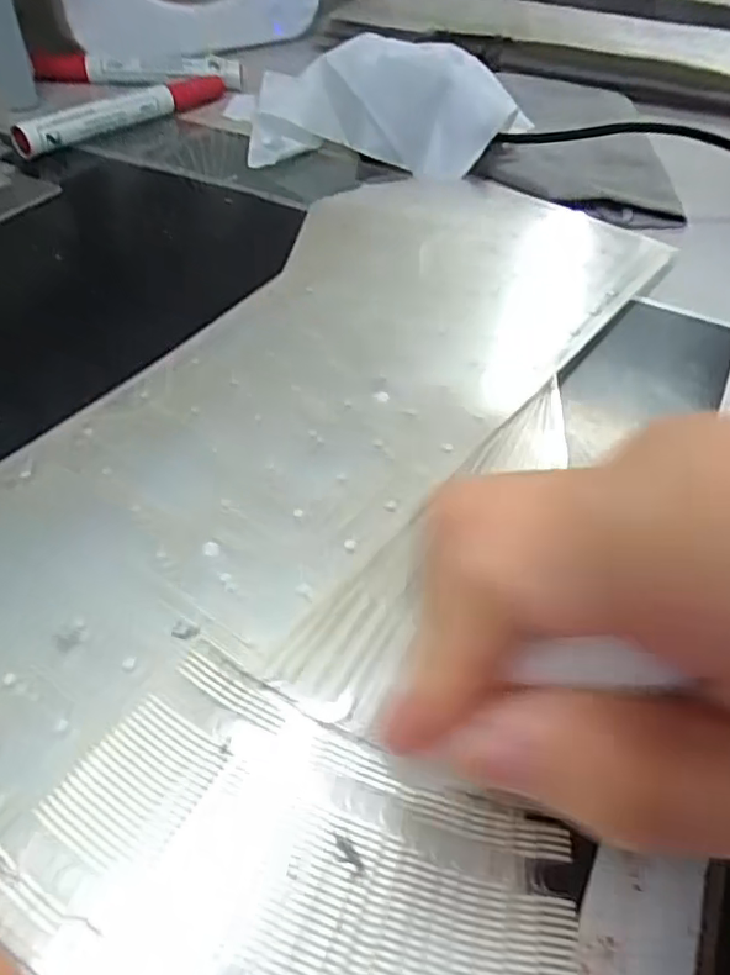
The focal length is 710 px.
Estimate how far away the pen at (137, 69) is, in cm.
44.6
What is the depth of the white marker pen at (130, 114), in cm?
40.2
